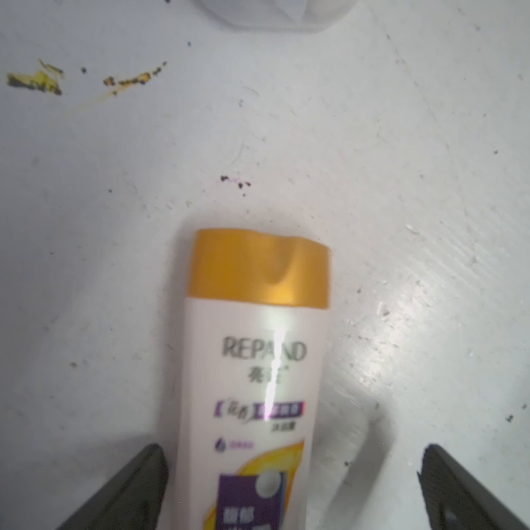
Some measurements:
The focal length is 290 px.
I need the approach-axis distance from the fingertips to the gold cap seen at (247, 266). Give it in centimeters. 0.8cm
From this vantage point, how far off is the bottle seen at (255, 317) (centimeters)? 7.7cm
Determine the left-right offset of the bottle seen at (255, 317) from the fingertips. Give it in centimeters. Left: 0.6cm
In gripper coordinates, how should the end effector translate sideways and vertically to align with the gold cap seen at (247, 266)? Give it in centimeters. Left: 0.9cm, up: 5.7cm
